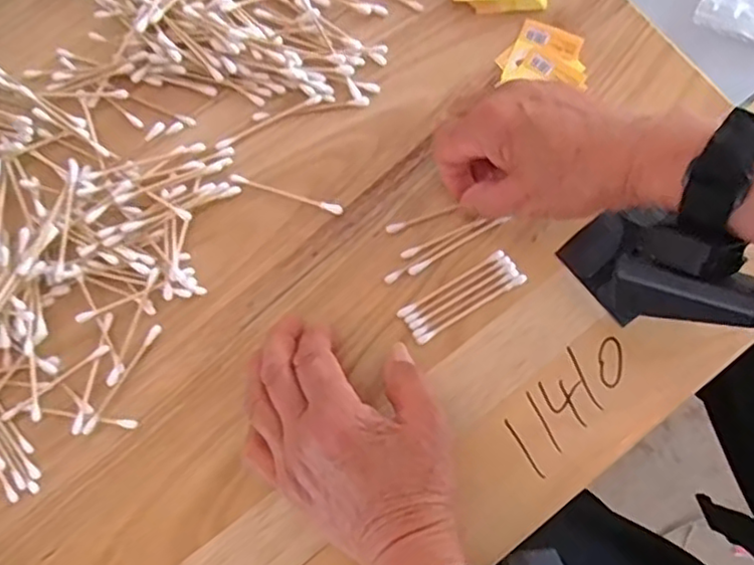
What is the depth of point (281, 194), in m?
0.402
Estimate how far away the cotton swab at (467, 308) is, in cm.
38.8
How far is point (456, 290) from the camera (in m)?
0.388
